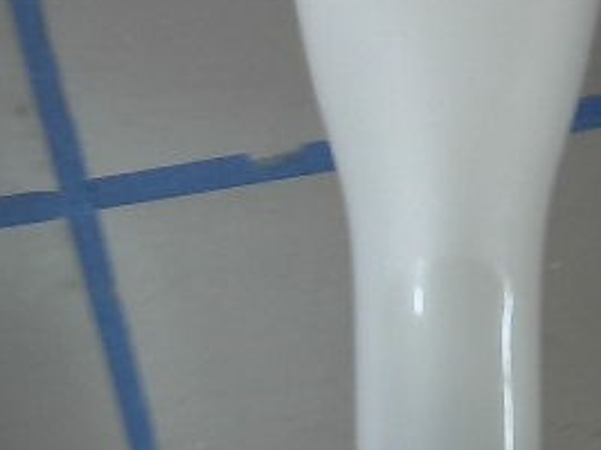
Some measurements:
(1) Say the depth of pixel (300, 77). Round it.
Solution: Roughly 31 centimetres
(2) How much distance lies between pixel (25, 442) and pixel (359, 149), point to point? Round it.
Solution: Roughly 26 centimetres
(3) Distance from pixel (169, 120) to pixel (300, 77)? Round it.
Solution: Roughly 4 centimetres
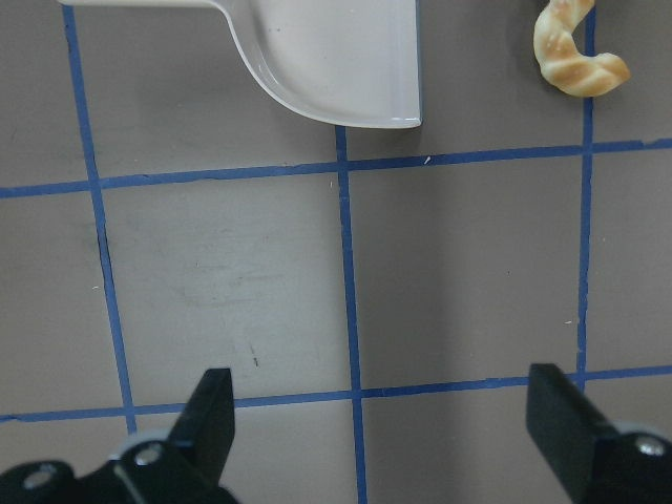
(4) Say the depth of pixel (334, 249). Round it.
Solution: Roughly 49 centimetres
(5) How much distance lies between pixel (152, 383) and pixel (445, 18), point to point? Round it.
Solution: Roughly 46 centimetres
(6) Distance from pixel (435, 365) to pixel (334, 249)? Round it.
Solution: Roughly 16 centimetres
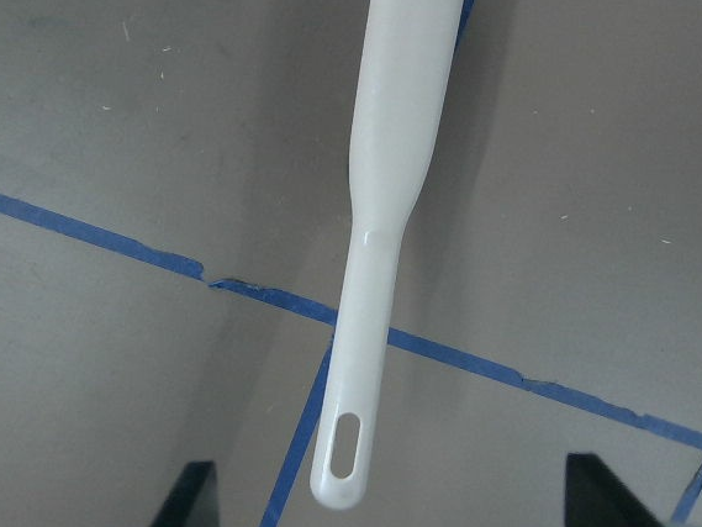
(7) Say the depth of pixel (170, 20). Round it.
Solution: Roughly 29 centimetres
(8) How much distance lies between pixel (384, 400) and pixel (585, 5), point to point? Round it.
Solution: Roughly 24 centimetres
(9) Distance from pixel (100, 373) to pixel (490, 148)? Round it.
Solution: Roughly 25 centimetres
